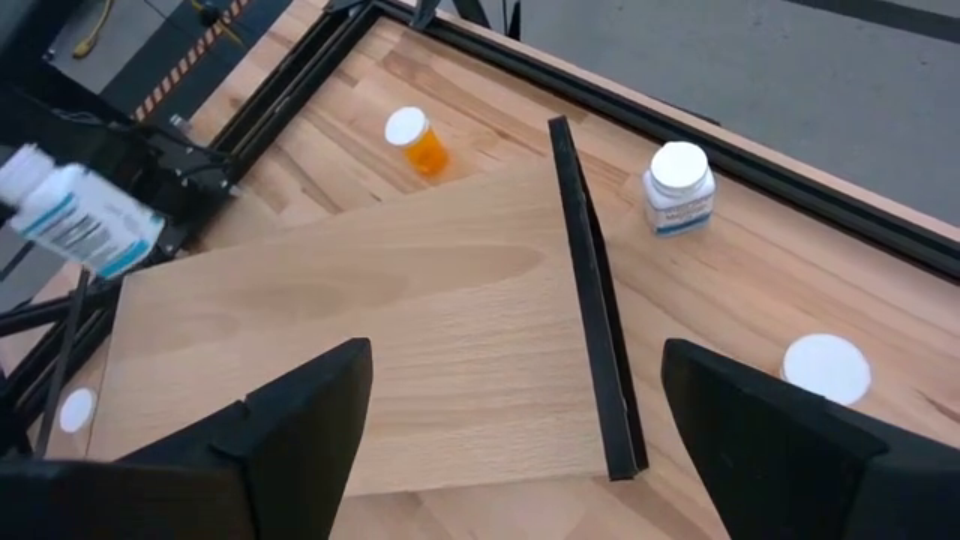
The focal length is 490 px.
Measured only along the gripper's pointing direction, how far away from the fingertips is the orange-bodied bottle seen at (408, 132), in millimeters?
404 millimeters.

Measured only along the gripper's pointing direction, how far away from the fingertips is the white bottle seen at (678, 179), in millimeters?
259 millimeters.

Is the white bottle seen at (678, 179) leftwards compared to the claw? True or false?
False.

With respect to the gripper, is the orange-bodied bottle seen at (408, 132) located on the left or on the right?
Left.

